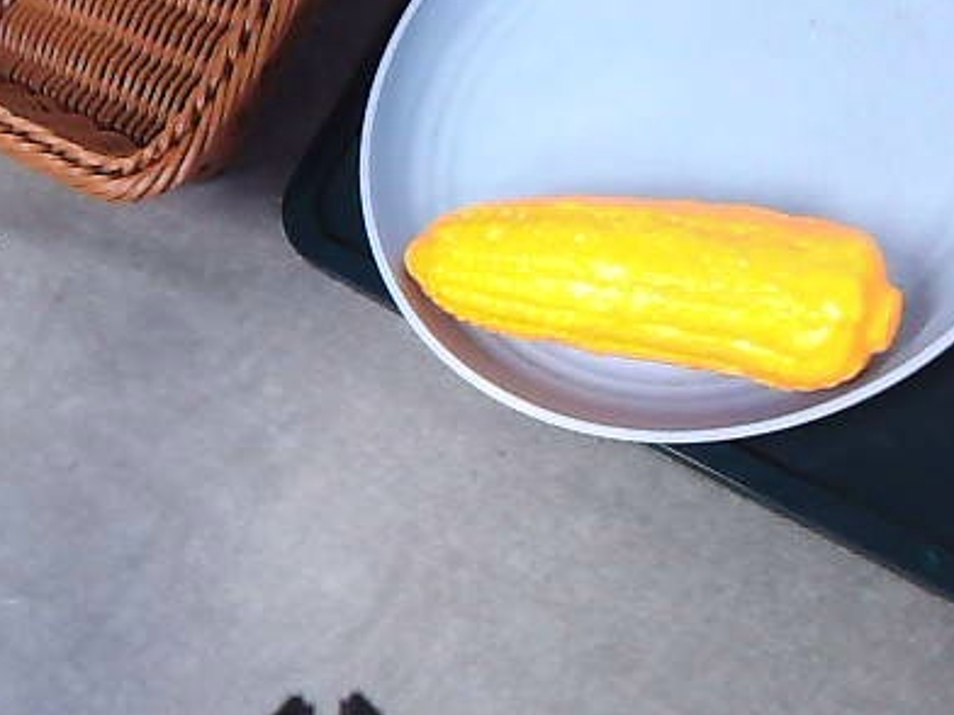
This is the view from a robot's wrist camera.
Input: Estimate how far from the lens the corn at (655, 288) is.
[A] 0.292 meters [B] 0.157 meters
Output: A
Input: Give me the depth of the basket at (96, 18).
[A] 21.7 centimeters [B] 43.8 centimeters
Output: B
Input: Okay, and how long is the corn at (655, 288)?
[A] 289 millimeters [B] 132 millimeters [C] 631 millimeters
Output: B
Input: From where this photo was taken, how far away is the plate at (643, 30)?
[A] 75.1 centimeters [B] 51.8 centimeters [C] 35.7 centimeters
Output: C
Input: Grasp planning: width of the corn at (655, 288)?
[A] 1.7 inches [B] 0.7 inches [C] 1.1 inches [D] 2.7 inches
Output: A
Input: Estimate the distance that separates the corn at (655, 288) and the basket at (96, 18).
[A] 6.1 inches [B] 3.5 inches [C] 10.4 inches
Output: C
